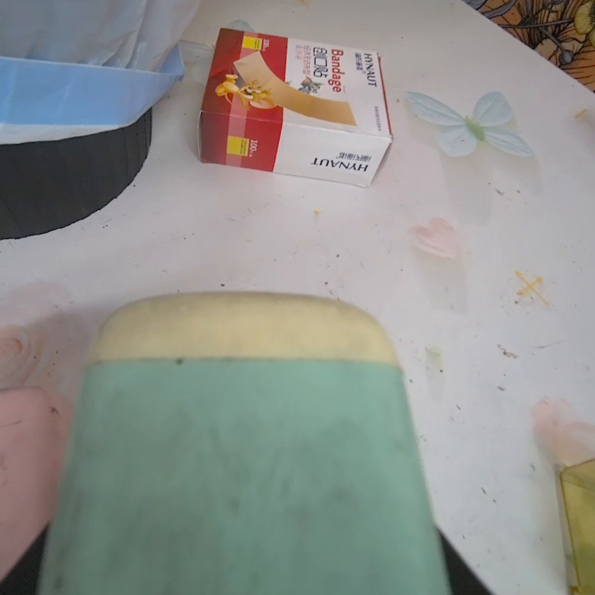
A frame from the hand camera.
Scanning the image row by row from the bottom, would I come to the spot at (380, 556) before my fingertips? yes
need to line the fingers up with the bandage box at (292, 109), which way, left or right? right
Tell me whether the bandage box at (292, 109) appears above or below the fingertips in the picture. above
